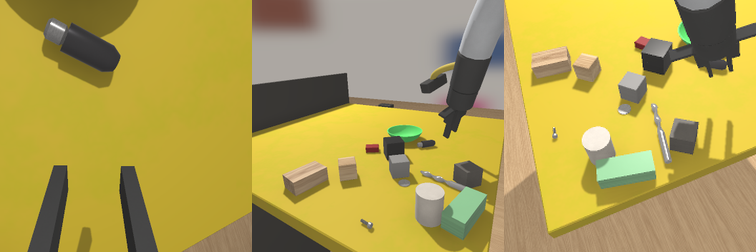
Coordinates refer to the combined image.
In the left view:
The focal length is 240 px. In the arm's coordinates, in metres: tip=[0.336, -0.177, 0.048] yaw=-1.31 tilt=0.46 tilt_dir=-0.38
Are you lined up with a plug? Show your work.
Plug: pixel (82, 45)
Spot straight below the gripper: (69, 158)
Gap right in the picture ~ 0.005 m
Gap up in the picture ~ 0.077 m
Picture right, in the arm's axes = (cos(yaw), sin(yaw)) = (cos(-1.31), sin(-1.31)) = (0.258, -0.966)
Picture up, in the arm's axes = (-sin(yaw), cos(yaw)) = (0.966, 0.258)
Move = gap right * picture right + gap up * picture up = 0.005 * (0.258, -0.966) + 0.077 * (0.966, 0.258) = (0.076, 0.015) m
Goal = tip + move = (0.336, -0.177) + (0.076, 0.015) = (0.412, -0.162) m
Distance to move = sqrt(0.076**2 + 0.015**2) = 0.077 m
Lined up (within 0.02 m)? 0.077 >= 0.02, so no
